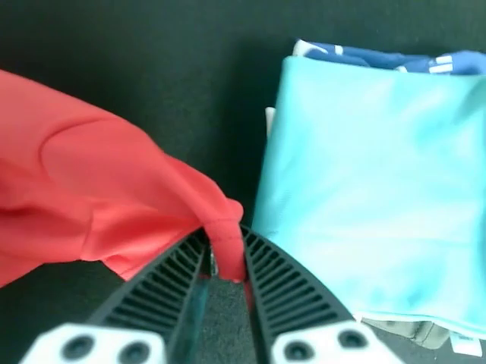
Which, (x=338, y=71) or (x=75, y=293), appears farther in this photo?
(x=75, y=293)

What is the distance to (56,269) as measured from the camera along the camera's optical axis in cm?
25.9

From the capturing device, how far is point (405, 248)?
0.19m

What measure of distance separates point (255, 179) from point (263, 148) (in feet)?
0.08

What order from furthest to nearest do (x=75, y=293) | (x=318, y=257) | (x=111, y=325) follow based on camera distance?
1. (x=75, y=293)
2. (x=318, y=257)
3. (x=111, y=325)

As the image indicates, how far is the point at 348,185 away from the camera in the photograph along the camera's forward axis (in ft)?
0.63

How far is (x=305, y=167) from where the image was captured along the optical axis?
19.5cm

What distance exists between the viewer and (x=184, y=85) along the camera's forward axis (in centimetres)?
26.5

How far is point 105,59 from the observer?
0.863 feet

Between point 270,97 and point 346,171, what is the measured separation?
0.329 ft

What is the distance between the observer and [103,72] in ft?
0.86

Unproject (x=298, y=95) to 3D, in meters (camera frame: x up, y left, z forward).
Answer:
(0.048, -0.035, 0.204)

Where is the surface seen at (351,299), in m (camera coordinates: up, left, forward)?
(-0.064, -0.059, 0.182)

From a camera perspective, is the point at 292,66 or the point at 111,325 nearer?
the point at 111,325

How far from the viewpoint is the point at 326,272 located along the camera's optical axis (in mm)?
183

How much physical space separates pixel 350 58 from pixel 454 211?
131mm

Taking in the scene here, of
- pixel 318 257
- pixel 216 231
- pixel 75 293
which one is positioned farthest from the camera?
pixel 75 293

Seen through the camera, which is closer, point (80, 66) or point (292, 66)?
point (292, 66)

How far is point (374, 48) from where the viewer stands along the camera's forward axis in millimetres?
272

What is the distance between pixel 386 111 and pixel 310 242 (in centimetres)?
9.1

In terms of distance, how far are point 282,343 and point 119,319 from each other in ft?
0.13

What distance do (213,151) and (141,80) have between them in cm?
7.7

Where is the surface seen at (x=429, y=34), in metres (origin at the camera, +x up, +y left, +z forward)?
(0.113, -0.151, 0.274)
